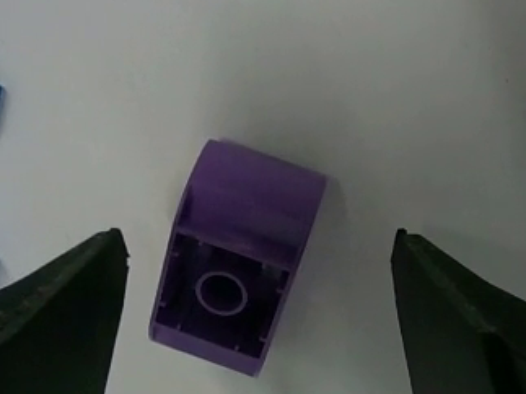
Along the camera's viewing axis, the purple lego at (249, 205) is 151mm out.
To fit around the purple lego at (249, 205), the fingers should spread 31mm.
